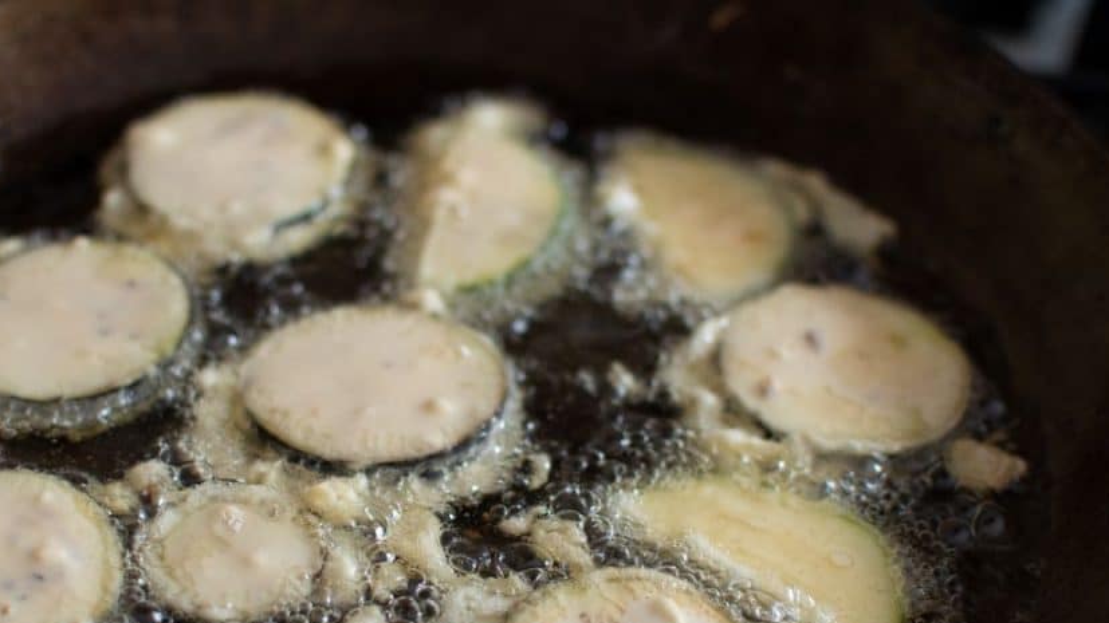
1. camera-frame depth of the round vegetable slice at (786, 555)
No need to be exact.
Close to 39 cm.
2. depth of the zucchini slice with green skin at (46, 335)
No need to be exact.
Close to 41 cm.
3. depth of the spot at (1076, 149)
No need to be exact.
Close to 42 cm.
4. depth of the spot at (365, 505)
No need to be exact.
Close to 39 cm.
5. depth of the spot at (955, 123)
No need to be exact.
Close to 45 cm.
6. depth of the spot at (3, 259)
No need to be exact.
Close to 43 cm.
